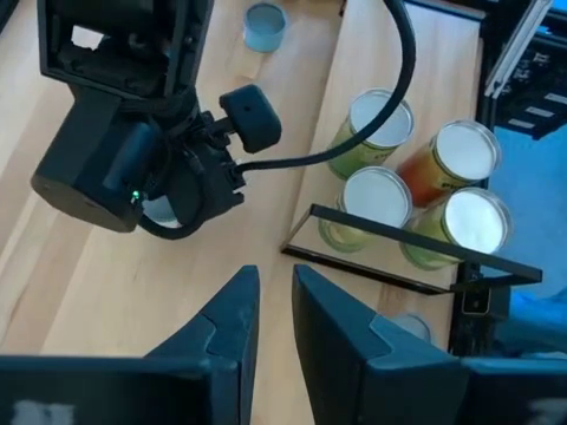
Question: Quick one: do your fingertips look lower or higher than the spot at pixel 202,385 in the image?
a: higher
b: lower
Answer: a

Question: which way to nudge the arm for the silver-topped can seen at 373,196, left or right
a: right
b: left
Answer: a

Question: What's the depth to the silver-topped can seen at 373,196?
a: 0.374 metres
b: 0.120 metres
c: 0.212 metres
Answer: a

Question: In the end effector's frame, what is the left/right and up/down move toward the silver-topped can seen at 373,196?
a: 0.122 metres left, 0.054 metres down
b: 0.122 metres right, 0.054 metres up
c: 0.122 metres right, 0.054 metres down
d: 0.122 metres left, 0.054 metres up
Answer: c

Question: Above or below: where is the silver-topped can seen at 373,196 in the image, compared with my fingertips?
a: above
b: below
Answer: a

